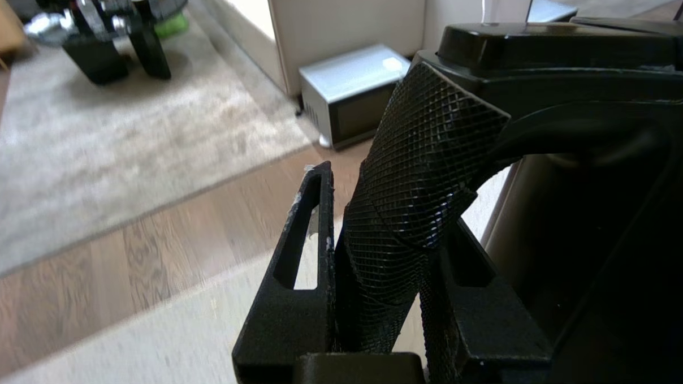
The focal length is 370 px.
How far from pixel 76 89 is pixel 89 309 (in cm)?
185.9

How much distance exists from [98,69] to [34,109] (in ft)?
1.561

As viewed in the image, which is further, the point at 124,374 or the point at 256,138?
the point at 256,138

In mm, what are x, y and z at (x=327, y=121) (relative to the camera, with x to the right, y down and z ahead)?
(-70, -334, 1723)

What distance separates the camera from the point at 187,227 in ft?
5.032

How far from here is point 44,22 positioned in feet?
6.647

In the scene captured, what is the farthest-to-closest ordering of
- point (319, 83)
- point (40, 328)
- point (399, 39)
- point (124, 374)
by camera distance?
point (399, 39), point (319, 83), point (40, 328), point (124, 374)

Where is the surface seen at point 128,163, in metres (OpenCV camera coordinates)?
(-1.106, -0.147, 1.862)

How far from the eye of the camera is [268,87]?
2298 millimetres

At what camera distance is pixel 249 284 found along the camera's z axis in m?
0.351

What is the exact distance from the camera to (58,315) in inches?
50.71

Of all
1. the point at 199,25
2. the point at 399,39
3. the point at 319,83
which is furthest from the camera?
the point at 199,25

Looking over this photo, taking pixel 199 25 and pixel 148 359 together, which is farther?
pixel 199 25

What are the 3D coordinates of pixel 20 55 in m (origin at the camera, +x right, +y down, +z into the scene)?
(-2.636, -1.123, 2.931)

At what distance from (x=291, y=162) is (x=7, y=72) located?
2.623 meters

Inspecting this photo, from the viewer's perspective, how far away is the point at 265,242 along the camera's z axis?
144.8 centimetres

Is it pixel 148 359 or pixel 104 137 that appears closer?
pixel 148 359

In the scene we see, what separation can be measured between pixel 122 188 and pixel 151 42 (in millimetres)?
1124

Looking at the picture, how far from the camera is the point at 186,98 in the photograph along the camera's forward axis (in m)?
2.294

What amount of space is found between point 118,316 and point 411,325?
4.203 feet

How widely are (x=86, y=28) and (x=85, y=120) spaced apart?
0.529 metres

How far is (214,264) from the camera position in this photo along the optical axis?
1392 millimetres

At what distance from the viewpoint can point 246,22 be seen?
2.046 meters
